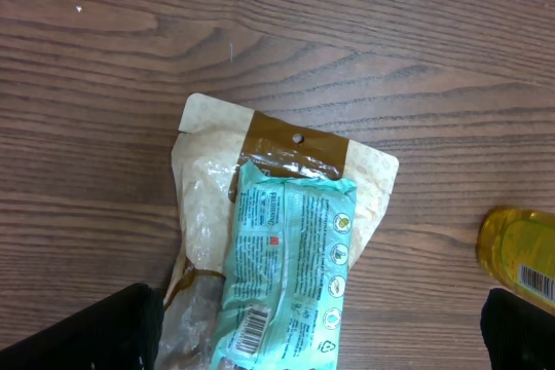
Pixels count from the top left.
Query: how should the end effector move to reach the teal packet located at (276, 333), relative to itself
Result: Left 0.9 in, then down 3.7 in, then forward 2.7 in.
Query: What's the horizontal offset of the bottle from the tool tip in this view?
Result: Right 6.1 in.
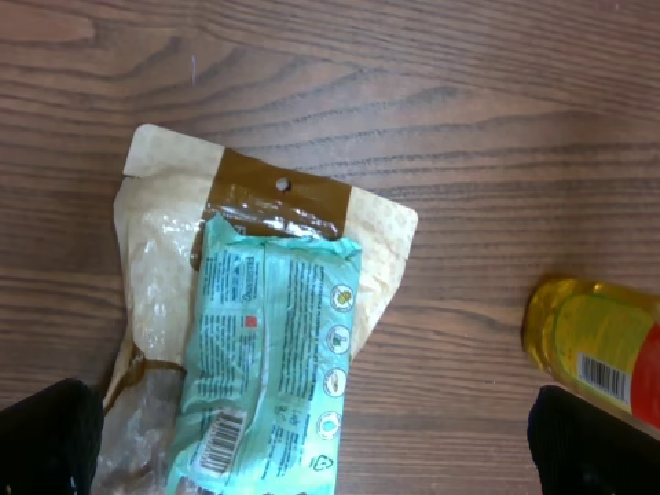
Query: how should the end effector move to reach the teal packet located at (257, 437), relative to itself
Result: Left 0.9 in, then down 3.6 in, then forward 2.8 in.
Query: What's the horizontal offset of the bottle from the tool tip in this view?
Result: Right 6.0 in.
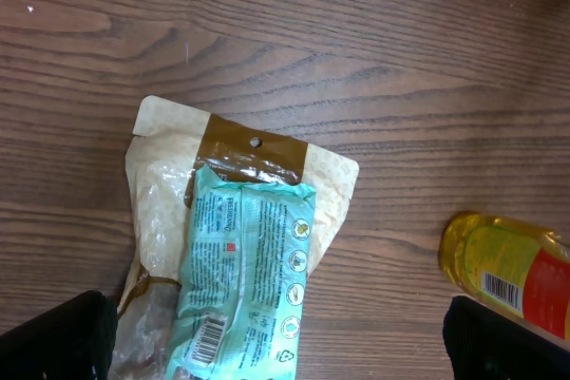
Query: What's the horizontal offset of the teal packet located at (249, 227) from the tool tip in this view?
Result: Left 0.6 in.
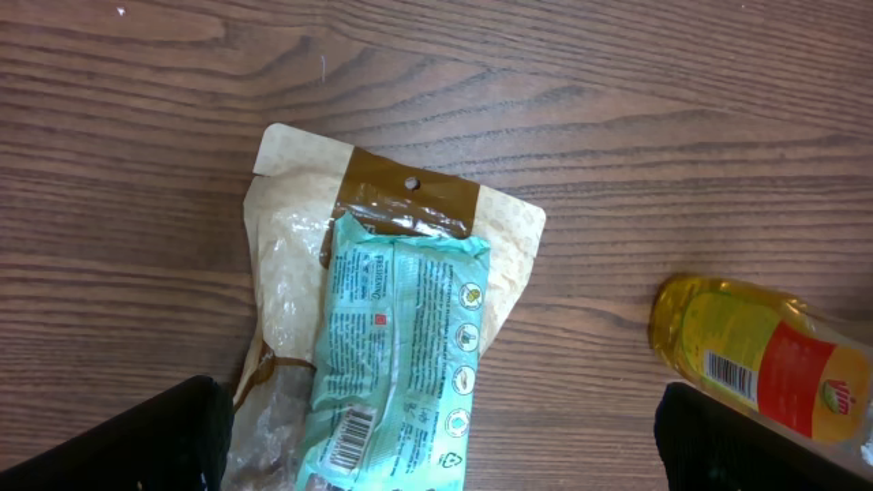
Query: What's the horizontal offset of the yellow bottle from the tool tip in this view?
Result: Right 6.2 in.
